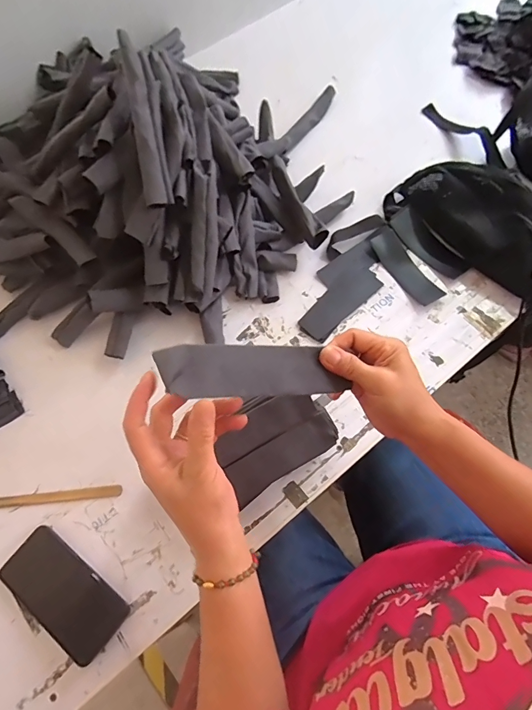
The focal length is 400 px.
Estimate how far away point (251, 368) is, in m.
0.345
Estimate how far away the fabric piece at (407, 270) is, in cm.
65.3
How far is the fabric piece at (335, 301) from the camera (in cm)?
64.4
